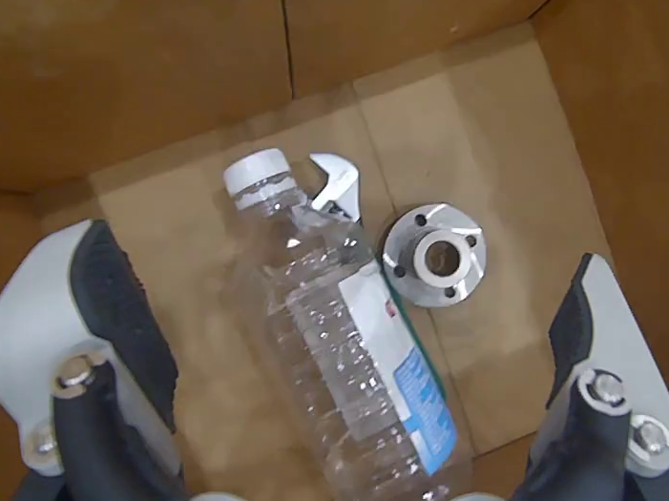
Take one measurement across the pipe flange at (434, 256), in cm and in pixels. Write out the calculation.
Real size: about 5.5 cm
Edges: (434, 203), (434, 306)
Size in the image = 306 - 203 = 103 px
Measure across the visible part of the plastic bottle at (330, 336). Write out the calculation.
Real size: about 6.1 cm
Edges: (271, 366), (397, 303)
Size in the image = sqrt((397 - 271)^2 + (366 - 303)^2) = 141 px
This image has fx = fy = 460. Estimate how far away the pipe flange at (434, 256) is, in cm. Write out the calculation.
Depth = focal length * real size / size in the image = 460 * 5.5 / 103 = 24.6 cm
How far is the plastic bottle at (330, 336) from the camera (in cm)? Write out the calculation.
Depth = focal length * real size / size in the image = 460 * 6.1 / 141 = 19.9 cm
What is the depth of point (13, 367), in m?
0.08
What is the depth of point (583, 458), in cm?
7.1
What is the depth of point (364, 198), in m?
0.25
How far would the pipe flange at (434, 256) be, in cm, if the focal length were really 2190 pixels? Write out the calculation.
Depth = focal length * real size / size in the image = 2190 * 5.5 / 103 = 116.9 cm
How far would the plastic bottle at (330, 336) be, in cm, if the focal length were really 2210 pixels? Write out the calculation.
Depth = focal length * real size / size in the image = 2210 * 6.1 / 141 = 95.6 cm
